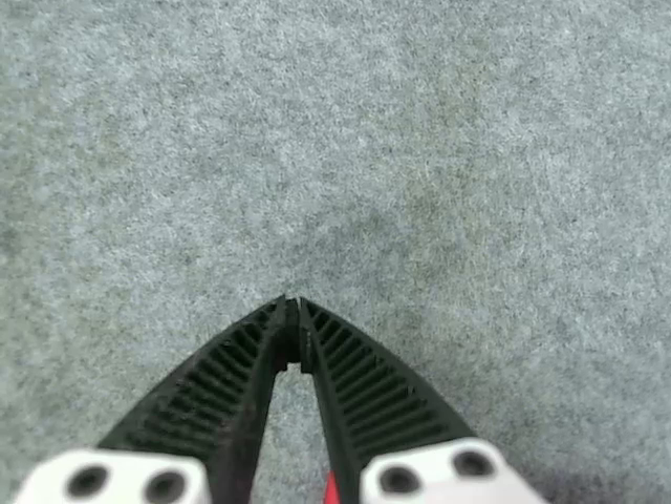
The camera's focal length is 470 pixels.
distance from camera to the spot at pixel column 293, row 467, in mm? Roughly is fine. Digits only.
168

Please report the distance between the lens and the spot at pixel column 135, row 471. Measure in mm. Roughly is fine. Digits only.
74

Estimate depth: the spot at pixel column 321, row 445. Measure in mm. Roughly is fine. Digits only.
171

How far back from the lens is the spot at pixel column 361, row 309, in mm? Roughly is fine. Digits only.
176

